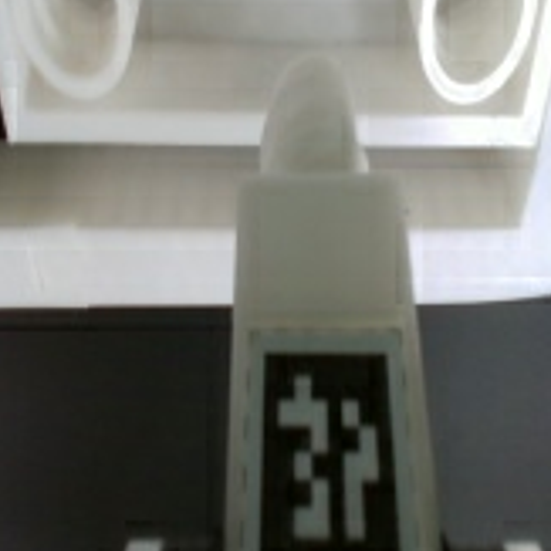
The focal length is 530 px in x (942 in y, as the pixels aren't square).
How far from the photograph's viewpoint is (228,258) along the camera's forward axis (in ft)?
0.627

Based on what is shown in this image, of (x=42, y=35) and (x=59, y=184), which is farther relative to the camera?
(x=59, y=184)

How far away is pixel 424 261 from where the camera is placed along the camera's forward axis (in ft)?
0.637

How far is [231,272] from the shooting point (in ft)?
0.634

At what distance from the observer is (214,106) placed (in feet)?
0.564

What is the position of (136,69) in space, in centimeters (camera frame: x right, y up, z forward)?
(-4.5, 3.8, 17.8)

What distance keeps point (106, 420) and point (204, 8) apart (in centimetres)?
13.6

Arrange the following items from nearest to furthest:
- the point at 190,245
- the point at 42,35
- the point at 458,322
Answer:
the point at 42,35 → the point at 190,245 → the point at 458,322

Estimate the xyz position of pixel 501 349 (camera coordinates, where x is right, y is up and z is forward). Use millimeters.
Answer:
(107, -20, 250)

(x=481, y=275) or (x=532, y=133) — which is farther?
(x=481, y=275)

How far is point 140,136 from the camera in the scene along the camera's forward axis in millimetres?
173

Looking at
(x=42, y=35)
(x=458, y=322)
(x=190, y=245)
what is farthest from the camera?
(x=458, y=322)

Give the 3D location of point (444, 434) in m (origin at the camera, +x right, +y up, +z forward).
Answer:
(0.088, -0.046, 0.274)

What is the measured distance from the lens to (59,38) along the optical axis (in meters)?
0.163

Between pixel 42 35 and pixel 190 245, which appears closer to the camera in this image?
pixel 42 35

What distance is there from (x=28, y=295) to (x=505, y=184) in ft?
0.572

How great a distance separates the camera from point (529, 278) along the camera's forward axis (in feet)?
0.647

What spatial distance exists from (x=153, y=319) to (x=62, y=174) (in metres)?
0.057

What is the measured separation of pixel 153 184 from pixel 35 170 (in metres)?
0.043

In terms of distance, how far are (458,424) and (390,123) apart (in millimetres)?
134

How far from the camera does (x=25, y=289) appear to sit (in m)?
0.195

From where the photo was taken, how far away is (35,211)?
190mm
